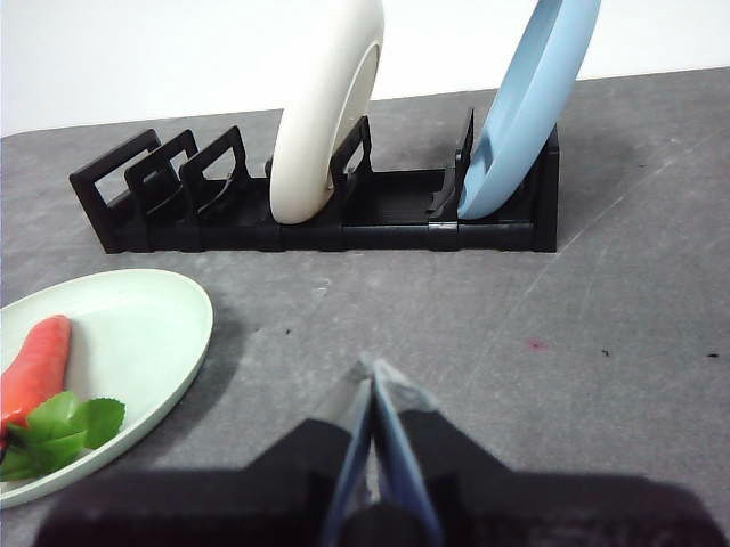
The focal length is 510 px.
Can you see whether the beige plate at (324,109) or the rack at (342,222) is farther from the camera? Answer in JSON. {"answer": "rack"}
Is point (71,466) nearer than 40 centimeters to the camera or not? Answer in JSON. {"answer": true}
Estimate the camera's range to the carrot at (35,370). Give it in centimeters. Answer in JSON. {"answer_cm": 29.7}
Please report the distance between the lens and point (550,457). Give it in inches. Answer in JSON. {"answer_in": 9.4}
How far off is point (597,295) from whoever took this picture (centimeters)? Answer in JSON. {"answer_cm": 32.7}
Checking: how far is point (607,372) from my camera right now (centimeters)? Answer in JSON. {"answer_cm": 27.5}
